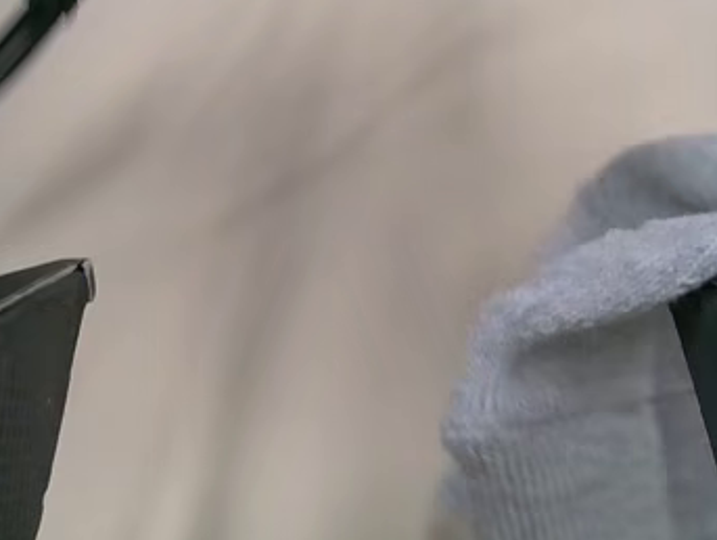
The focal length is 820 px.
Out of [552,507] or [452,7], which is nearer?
[552,507]

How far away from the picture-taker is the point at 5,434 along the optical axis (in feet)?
0.249

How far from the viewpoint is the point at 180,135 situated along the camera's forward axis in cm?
28.7

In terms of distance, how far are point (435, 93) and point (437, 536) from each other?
0.462ft

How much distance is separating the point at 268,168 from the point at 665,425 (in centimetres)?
17.3

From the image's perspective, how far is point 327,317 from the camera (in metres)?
0.204

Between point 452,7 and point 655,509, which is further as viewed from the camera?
point 452,7

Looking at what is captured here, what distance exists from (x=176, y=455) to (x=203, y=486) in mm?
13

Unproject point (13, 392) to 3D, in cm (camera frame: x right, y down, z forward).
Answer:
(-3.4, 1.2, 7.8)

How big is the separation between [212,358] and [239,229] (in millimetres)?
47

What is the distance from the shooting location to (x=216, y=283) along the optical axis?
0.227 metres

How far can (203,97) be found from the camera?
0.977 feet

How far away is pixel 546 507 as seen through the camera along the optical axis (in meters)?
0.101

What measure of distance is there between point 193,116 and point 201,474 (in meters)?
0.148

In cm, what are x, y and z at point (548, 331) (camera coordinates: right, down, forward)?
(2.2, 0.7, 9.6)

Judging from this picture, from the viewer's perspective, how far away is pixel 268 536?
17.1 cm

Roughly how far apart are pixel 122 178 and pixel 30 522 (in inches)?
8.38

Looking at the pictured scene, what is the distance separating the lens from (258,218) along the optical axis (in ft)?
0.787

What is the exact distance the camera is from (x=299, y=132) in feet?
0.853

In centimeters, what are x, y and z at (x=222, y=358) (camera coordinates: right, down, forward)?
(-3.5, 2.2, 20.8)
